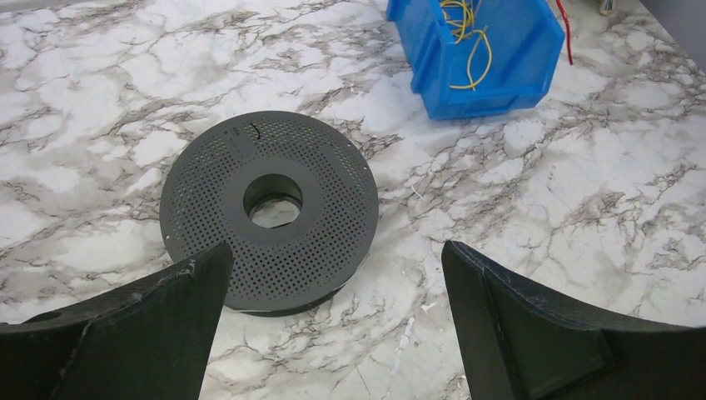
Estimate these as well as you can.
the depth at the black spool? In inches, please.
15.5 inches
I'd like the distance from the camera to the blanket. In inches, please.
I can't find the blanket in this picture.
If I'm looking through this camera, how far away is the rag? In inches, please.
I can't tell, because I don't see any rag.
